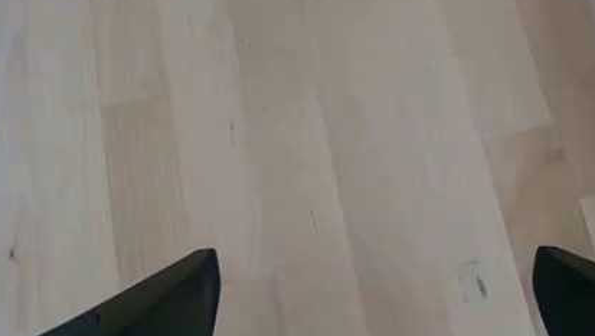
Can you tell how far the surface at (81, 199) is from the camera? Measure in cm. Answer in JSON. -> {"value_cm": 30.5}
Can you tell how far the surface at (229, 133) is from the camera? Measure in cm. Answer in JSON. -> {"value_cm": 30.5}
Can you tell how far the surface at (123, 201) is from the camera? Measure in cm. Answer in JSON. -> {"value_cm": 30.1}
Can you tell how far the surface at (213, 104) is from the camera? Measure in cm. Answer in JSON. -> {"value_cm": 31.1}
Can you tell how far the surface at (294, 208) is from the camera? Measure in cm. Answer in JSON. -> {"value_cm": 28.7}
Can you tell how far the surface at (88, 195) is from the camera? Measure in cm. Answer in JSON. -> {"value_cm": 30.5}
